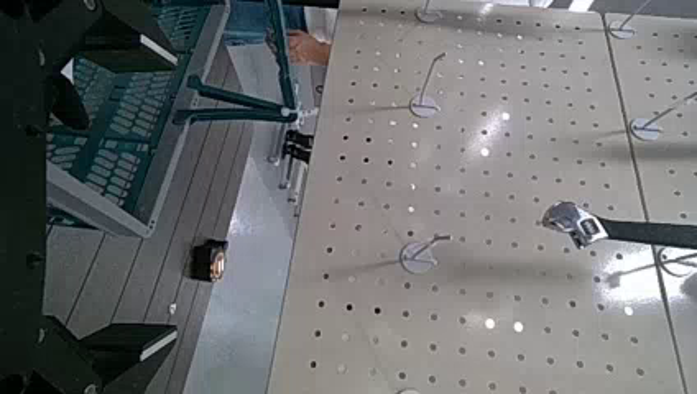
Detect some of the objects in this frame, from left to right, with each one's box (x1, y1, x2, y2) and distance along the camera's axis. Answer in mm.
green plastic basket: [46, 7, 210, 227]; 357 mm
green metal frame: [173, 0, 299, 125]; 362 mm
white pegboard: [270, 0, 681, 394]; 385 mm
metal pegboard hook: [399, 235, 452, 274]; 386 mm
metal pegboard hook: [409, 53, 445, 118]; 464 mm
metal pegboard hook: [608, 0, 653, 39]; 522 mm
white pegboard: [610, 16, 697, 391]; 493 mm
metal pegboard hook: [630, 92, 697, 141]; 452 mm

